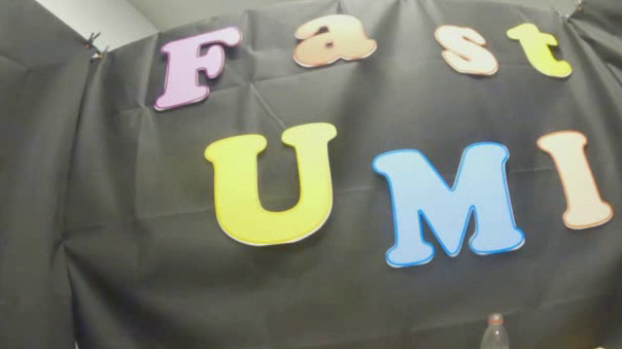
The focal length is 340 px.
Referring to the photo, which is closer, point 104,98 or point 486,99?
point 486,99

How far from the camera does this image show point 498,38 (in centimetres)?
92.1

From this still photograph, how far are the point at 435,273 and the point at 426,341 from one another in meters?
0.195

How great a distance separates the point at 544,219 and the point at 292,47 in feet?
3.034

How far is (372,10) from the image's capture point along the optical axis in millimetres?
1006

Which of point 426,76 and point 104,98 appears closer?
point 426,76

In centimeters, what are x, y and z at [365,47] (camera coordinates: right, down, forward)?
(16.7, -46.1, 96.2)

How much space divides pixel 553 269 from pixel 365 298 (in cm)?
52.4

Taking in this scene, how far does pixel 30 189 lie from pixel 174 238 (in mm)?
522

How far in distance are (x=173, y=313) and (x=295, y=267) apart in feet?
1.214

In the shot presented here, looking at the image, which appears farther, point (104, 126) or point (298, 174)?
point (104, 126)

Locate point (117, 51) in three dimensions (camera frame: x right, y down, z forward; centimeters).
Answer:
(-78.0, -62.7, 111.8)

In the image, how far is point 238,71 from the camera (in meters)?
0.976

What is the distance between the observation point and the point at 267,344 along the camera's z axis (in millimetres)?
709

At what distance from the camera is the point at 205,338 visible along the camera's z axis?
72.5 cm

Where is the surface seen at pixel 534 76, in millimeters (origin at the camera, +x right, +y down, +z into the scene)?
(720, -408, 855)

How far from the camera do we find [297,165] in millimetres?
851

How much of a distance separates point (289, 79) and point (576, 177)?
34.94 inches

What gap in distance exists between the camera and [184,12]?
218.4cm

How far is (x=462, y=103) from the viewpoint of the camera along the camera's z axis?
2.797 ft

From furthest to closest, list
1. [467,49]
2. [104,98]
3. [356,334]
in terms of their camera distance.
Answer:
[104,98]
[467,49]
[356,334]

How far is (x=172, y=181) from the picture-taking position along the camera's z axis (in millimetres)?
871

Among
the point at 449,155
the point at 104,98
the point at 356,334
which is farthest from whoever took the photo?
the point at 104,98
